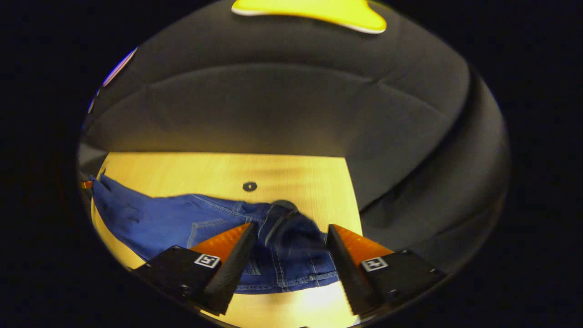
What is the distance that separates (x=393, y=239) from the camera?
408 mm

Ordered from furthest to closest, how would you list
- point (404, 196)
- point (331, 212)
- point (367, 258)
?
1. point (404, 196)
2. point (331, 212)
3. point (367, 258)

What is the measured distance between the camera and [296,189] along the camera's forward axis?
0.995 ft

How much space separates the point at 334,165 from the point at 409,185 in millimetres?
302

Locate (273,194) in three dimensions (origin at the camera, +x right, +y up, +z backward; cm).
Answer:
(-3.9, -6.3, -29.7)

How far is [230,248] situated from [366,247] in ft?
0.346

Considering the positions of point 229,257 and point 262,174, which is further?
point 262,174

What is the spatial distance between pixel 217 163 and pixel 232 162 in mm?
42

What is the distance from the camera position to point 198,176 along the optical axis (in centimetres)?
31.7

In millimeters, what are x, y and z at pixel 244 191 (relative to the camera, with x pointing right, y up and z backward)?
(-104, -59, -300)

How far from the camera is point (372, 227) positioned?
0.525 m

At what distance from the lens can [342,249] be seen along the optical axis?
0.295 ft

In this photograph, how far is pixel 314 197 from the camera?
11.55 inches

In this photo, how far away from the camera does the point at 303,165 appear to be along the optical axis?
0.335m

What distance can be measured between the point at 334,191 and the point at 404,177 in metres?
0.283

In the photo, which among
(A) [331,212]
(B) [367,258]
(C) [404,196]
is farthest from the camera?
(C) [404,196]

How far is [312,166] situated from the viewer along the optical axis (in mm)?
334

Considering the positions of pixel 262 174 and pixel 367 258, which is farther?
pixel 262 174

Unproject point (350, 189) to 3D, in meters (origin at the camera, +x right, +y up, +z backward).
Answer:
(0.128, -0.056, -0.302)

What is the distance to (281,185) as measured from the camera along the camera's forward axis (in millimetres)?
309

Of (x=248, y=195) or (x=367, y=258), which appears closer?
(x=367, y=258)

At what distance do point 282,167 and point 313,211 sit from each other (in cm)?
13.0

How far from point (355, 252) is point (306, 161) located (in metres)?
0.274
